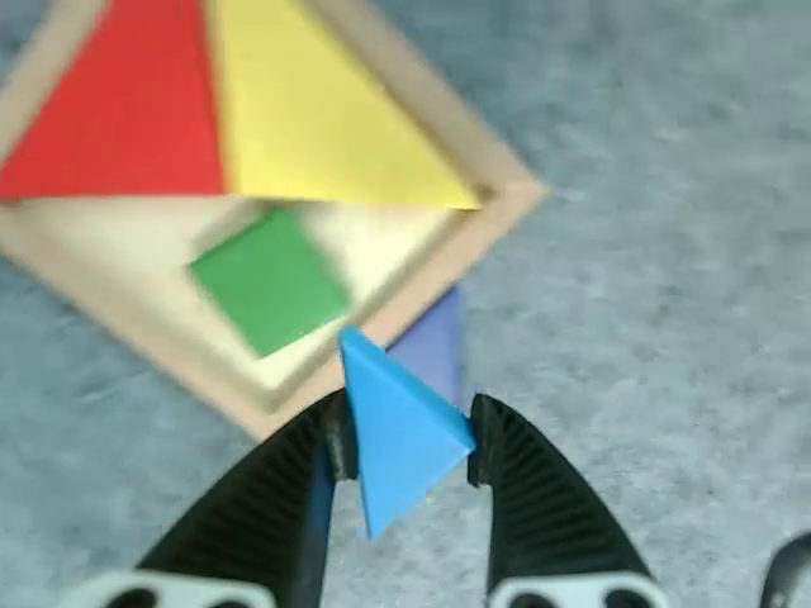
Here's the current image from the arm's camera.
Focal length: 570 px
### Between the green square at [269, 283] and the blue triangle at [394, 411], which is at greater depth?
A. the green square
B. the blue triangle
A.

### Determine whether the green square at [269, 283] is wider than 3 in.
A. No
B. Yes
A.

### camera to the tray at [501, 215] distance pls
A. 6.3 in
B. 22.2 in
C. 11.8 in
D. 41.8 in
A.

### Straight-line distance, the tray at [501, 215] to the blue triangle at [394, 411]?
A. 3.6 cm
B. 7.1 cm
B.

